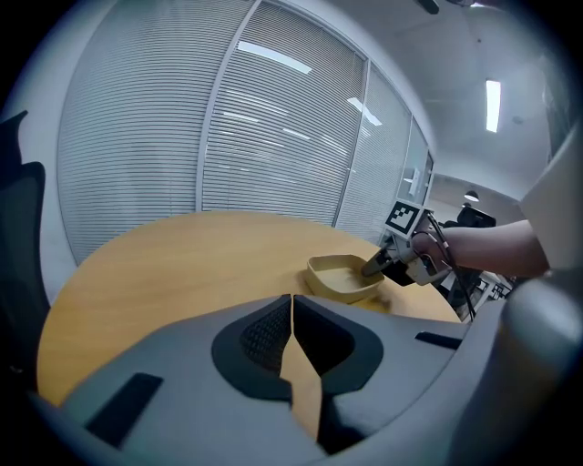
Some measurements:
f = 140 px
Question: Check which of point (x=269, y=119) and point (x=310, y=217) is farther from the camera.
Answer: Point (x=310, y=217) is further away.

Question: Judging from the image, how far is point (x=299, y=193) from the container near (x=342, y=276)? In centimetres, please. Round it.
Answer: roughly 81 cm

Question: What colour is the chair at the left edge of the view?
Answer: Black

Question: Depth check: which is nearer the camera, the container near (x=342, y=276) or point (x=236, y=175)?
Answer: That's the container near (x=342, y=276).

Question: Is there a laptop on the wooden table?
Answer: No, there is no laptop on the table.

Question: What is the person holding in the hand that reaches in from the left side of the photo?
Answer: The arm comes from the right, with a gripper device.

